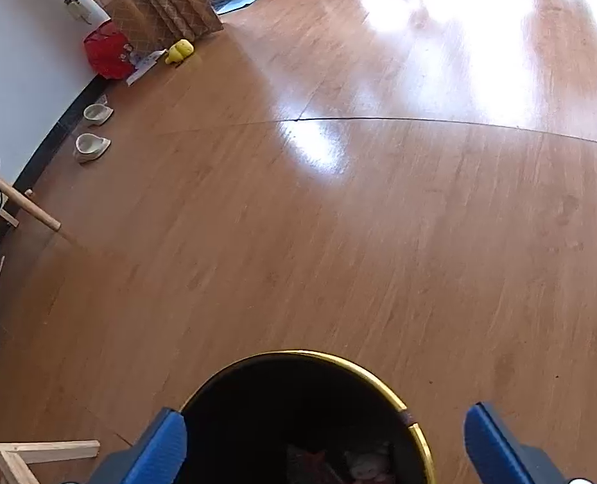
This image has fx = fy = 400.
Prompt: Give me the depth of point (51, 408).
A. 0.77 metres B. 1.55 metres
Response: A

Prompt: Give me the depth of point (138, 299).
A. 0.81 metres B. 1.39 metres
Response: A

Prompt: Give me the depth of point (125, 4).
A. 1.53 metres B. 2.95 metres
Response: A

Prompt: Give me the depth of point (418, 17).
A. 0.53 metres B. 1.96 metres C. 3.80 metres D. 1.02 metres
Response: D

Prompt: Give me the depth of point (491, 75).
A. 0.29 metres B. 1.22 metres C. 0.75 metres D. 0.47 metres
Response: C

Prompt: Give me the depth of point (241, 127).
A. 0.52 metres B. 1.00 metres
Response: B

Prompt: Find the distance between point (540, 143) and the camera.
A. 3.23 metres B. 1.06 metres C. 1.85 metres D. 0.60 metres
Response: D

